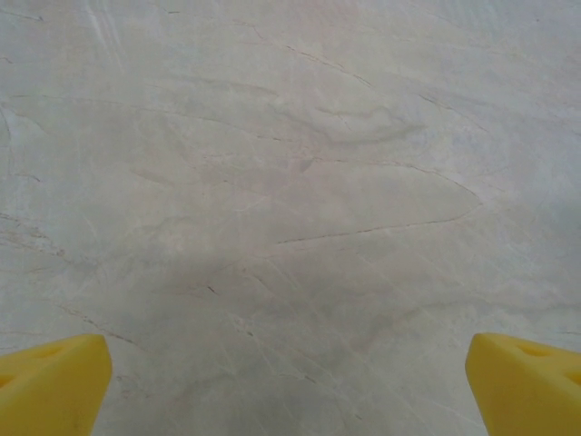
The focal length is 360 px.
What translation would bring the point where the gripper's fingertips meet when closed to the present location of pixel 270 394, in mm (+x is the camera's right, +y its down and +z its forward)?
(-7, 38, 55)

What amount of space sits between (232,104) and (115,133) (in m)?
0.074

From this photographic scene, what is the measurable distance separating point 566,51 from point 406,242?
0.763 ft

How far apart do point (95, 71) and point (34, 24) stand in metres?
0.077

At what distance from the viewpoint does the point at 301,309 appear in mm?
166

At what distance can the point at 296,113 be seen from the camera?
0.753ft

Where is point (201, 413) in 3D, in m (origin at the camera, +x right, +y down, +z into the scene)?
(-0.034, 0.078, 0.143)

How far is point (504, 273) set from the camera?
0.180 meters

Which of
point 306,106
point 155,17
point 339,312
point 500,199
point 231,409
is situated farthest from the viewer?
point 155,17

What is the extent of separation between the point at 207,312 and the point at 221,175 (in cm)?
7.8

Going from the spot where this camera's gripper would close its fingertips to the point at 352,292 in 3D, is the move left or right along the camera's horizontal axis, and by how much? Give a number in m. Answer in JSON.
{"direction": "right", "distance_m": 0.032}

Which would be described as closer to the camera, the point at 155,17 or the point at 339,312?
the point at 339,312

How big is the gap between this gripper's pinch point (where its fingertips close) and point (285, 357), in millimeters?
67

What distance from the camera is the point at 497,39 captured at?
11.10 inches

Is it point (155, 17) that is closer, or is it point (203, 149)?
point (203, 149)

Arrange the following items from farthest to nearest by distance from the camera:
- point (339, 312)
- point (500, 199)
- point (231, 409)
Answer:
point (500, 199) > point (339, 312) > point (231, 409)

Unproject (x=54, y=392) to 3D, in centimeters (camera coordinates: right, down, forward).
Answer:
(-4.8, 3.6, 7.2)

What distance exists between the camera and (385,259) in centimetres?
18.1

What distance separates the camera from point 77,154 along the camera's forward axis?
8.05 inches

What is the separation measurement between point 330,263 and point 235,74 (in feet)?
0.493

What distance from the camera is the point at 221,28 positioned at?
0.271m

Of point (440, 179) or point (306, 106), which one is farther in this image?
point (306, 106)

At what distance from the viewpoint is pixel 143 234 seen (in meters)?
0.181

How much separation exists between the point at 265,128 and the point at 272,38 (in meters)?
0.093

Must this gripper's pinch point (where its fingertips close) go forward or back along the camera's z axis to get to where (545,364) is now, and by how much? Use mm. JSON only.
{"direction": "back", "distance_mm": 21}

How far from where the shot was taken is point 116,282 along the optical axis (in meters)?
0.168

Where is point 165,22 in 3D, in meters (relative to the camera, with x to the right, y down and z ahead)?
(-0.092, -0.152, 0.273)
